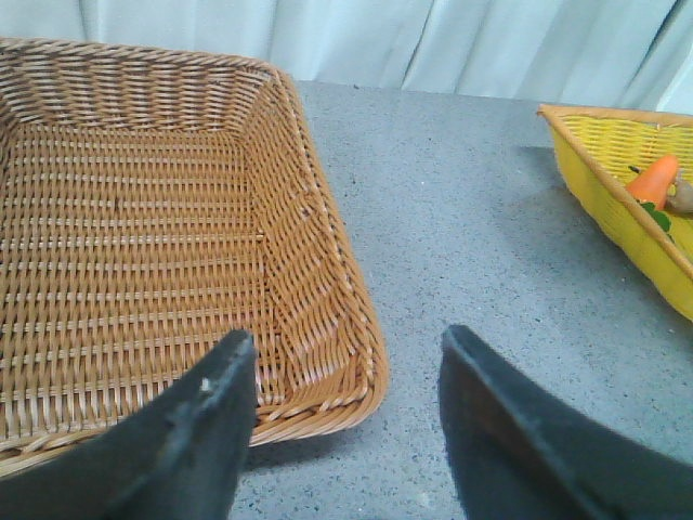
The surface at (287, 50) lies at roughly 0.59 m from the camera.
The range from the camera to the surface at (130, 185) is 0.39 m.
From the lens, the surface at (546, 29) is about 0.64 m away.
